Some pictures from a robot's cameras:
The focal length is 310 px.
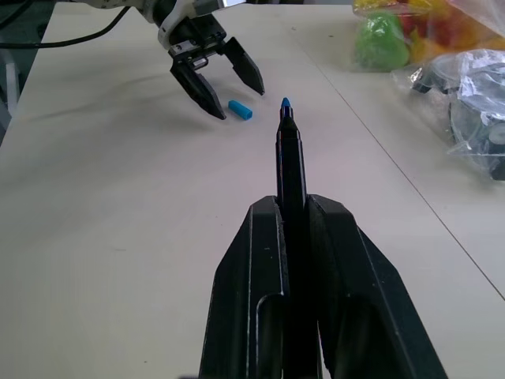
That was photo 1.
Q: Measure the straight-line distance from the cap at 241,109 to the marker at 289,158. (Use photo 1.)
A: 281 millimetres
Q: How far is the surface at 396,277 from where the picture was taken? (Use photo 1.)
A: 62 millimetres
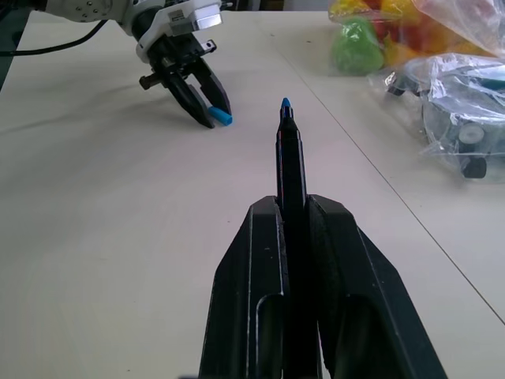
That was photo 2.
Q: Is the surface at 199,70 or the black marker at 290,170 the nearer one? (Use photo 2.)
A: the black marker at 290,170
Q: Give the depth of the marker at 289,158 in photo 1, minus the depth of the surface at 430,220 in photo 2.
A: -198 millimetres
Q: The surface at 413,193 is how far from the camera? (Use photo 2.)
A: 321 millimetres
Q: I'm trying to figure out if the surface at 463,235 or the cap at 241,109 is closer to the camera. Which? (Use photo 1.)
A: the surface at 463,235
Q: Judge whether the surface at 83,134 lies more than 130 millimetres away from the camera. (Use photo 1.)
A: yes
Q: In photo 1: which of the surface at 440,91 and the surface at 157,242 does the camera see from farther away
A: the surface at 440,91
